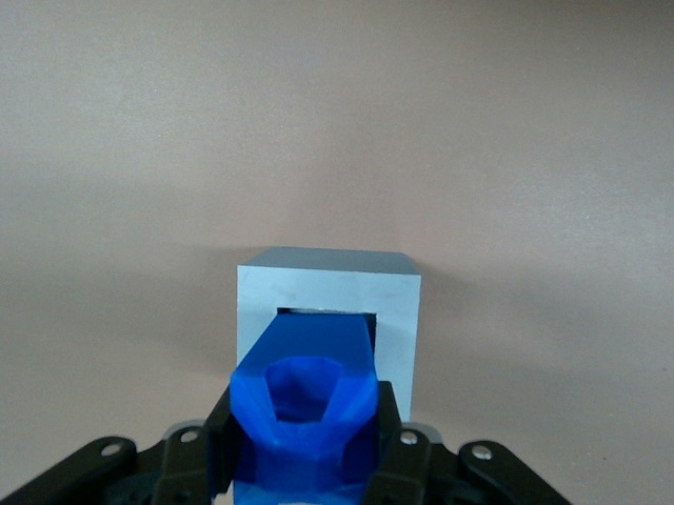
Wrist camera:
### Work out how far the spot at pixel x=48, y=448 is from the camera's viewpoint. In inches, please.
11.8

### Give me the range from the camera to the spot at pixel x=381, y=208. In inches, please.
10.7

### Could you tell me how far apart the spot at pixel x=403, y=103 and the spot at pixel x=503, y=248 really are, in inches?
4.6

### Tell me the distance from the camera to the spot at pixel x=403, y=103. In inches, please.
10.4

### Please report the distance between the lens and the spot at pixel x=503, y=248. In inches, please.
10.8

